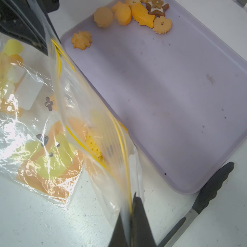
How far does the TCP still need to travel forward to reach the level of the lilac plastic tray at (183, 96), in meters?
0.212 meters forward.
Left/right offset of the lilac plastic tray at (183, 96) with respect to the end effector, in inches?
Close to 5.0 inches to the right.
